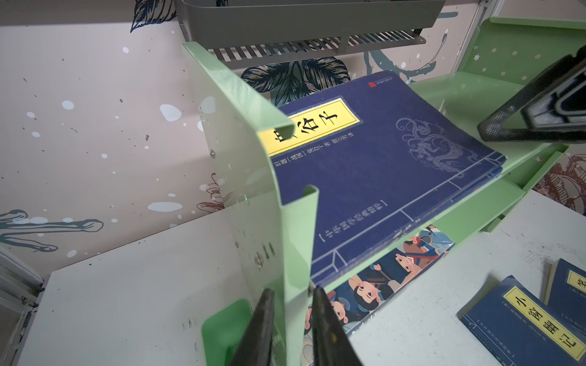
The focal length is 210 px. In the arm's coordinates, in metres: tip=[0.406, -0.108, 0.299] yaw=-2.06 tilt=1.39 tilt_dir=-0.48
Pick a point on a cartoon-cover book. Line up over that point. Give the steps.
Cartoon-cover book: at (409, 263)
Where the gripper would land: (290, 297)
Offset right in the image: about 0.141 m
Offset up in the image: about 0.094 m
Image right, in the arm's axes = (cos(yaw), sin(yaw)) = (cos(-2.06), sin(-2.06)) = (-0.470, -0.883)
Image up, in the arm's axes = (-sin(yaw), cos(yaw)) = (0.883, -0.470)
Move = offset right * image right + offset up * image up = 0.141 * (-0.470, -0.883) + 0.094 * (0.883, -0.470) = (0.017, -0.169) m
Target = tip + move = (0.406, -0.108) + (0.017, -0.169) = (0.423, -0.277) m
Length of the move = sqrt(0.017^2 + (-0.169)^2) = 0.170 m
Lined up already (within 0.02 m)? 0.170 >= 0.02, so no
